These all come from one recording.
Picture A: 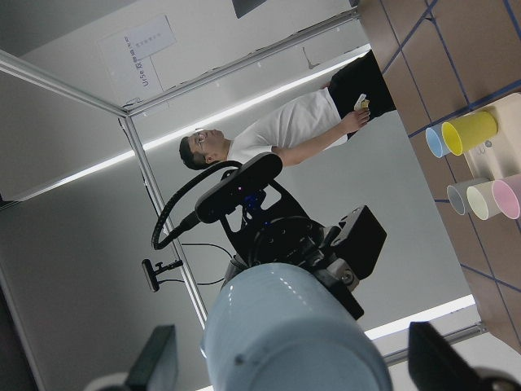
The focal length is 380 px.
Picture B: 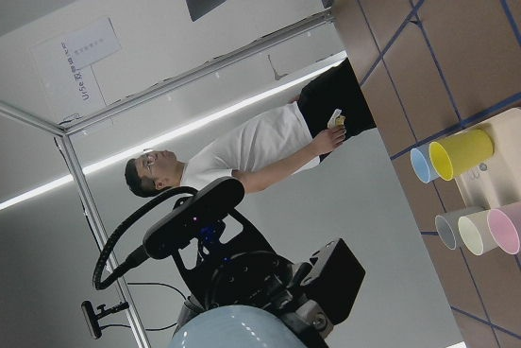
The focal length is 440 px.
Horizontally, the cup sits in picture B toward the right.
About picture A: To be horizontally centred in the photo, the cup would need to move left.
